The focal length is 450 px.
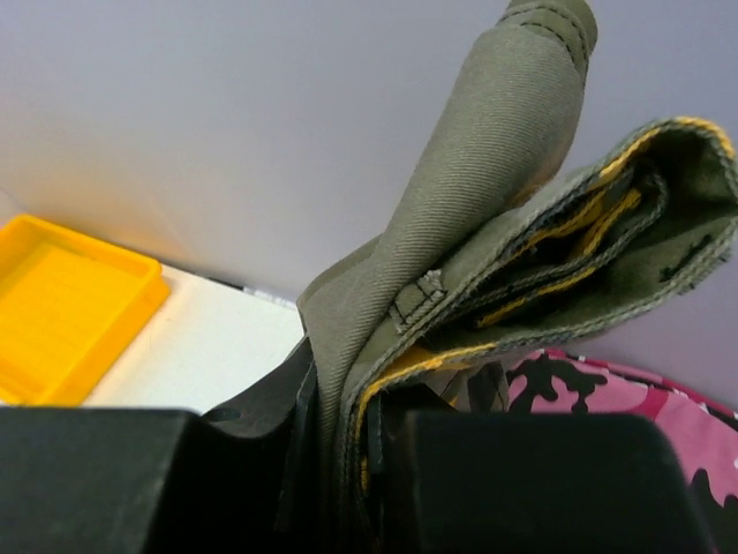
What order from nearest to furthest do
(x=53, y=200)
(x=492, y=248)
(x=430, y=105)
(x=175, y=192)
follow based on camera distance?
(x=492, y=248)
(x=430, y=105)
(x=175, y=192)
(x=53, y=200)

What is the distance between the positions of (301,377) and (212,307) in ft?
1.993

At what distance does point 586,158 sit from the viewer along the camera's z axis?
0.856 ft

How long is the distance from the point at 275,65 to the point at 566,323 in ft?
0.949

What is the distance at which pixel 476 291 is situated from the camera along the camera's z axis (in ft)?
0.321

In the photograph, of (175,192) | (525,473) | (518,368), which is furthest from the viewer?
(175,192)

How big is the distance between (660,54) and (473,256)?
0.613ft

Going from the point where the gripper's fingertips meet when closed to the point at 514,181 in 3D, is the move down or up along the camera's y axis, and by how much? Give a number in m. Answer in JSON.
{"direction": "up", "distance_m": 0.038}

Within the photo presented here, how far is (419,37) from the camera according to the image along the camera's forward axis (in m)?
0.249

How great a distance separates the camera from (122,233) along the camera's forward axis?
707mm

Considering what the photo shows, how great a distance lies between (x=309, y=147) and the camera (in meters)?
0.362

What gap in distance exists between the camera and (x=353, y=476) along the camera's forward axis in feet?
0.286

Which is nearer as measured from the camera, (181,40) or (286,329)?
(181,40)

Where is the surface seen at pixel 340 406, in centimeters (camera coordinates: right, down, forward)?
(-0.6, 2.5, 9.1)

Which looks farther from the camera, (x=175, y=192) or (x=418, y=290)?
(x=175, y=192)

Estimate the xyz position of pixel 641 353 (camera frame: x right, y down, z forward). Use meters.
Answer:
(0.233, 0.060, 0.383)

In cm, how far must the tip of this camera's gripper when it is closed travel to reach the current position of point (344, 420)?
6.2

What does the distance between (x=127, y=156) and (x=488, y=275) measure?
528 mm

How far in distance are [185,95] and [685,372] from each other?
48.2 centimetres

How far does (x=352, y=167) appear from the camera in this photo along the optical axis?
360 mm

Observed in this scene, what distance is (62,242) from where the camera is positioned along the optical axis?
78.8cm

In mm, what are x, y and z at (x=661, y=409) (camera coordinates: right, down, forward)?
(240, 103, 367)

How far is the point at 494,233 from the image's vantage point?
0.092 m

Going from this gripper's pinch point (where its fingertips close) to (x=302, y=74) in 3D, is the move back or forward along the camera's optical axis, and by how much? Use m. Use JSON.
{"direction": "forward", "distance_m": 0.157}

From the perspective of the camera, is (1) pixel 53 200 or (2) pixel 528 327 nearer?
(2) pixel 528 327

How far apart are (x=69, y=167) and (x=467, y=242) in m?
0.670

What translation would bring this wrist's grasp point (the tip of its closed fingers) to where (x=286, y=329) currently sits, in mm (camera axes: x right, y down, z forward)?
(-106, 45, 464)
